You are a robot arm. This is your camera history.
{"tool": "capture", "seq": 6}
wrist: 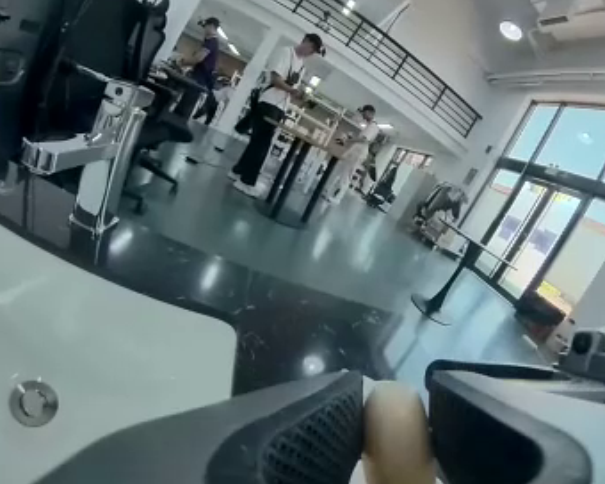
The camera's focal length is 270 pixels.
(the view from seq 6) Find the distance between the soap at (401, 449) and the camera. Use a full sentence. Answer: The distance from the camera to the soap at (401, 449) is 7.9 cm.
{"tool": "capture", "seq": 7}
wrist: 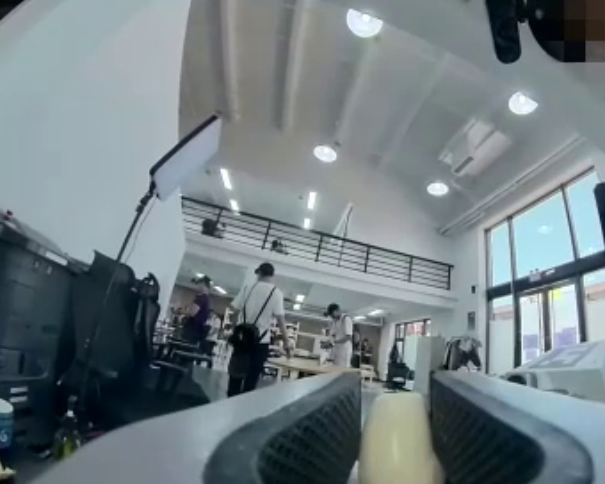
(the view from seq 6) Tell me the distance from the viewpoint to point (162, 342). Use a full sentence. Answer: In camera coordinates, point (162, 342) has a depth of 24.6 cm.
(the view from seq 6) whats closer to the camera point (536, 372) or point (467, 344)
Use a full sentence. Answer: Of point (467, 344) and point (536, 372), the one nearer the lens is point (536, 372).
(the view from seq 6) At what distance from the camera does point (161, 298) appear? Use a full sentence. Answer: Point (161, 298) is at a depth of 29.0 cm.
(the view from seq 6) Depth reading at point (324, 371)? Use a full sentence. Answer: Point (324, 371) appears at a camera distance of 28.4 cm.
